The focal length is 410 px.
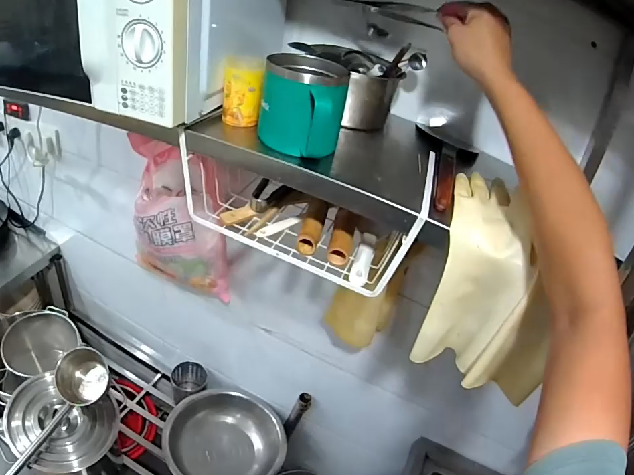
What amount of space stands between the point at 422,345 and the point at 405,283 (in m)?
0.361

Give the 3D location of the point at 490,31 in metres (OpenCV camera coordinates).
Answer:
(0.204, -0.215, 0.379)

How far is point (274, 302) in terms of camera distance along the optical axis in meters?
0.989

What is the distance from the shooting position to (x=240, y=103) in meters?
0.488

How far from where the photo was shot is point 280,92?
0.440 m

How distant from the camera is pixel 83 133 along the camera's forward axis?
36.23 inches

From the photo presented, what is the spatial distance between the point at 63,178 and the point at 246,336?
28.59 inches

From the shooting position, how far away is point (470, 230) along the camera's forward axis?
0.420 m

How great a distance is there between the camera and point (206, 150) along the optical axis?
48.6 cm

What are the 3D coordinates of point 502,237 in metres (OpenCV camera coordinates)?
(0.208, -0.002, 0.419)

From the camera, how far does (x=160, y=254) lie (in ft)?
2.719

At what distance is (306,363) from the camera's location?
106.1 cm

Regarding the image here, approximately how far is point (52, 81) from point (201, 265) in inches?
31.89

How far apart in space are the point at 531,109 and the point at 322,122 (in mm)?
237

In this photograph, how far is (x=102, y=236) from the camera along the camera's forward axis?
1164 mm

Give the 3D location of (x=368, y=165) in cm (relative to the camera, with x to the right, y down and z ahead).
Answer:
(6.7, -8.8, 50.7)

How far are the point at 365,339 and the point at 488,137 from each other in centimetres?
44.3
